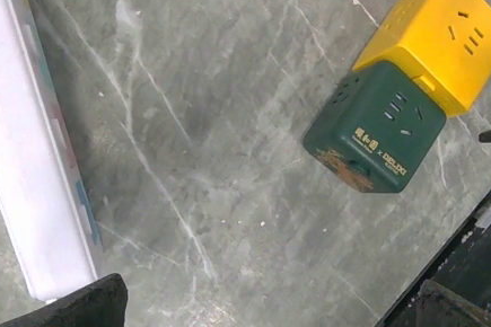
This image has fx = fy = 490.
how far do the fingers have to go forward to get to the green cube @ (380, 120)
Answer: About 139 millimeters.
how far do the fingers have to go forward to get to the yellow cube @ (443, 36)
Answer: About 173 millimeters.
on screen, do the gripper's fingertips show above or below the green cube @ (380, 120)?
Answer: The gripper's fingertips appear below the green cube @ (380, 120) in the picture.
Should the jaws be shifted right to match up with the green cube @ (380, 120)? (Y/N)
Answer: Y
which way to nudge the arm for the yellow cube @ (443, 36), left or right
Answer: Confirmed: right.
